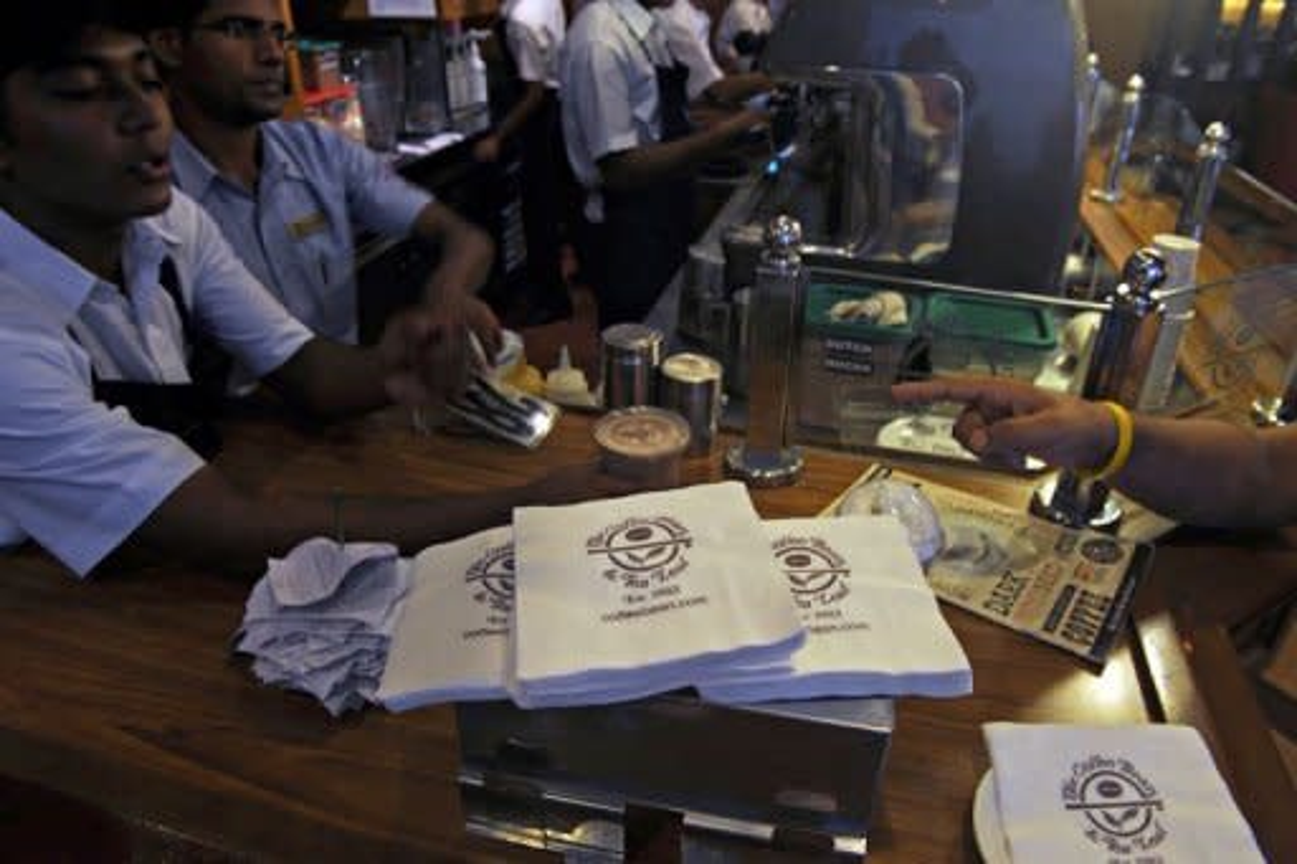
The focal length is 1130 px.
Relative to the camera, the napkin with printed logo near (644, 596) sits at a depth of 536 millimetres.
Relative to the camera, the yellow wristband near (1120, 444) sits at a depth of 731 millimetres.
Relative to the camera, the stainless steel napkin holder near (675, 774) sits at a depth of 543 millimetres.
Relative to the camera, the small paper cup near (642, 444) sits at a depth of 711 millimetres.
Relative to the camera, point (1070, 328) sits at a depth of 875 millimetres.
Relative to the camera, point (756, 649) sits at a depth of 504 millimetres.
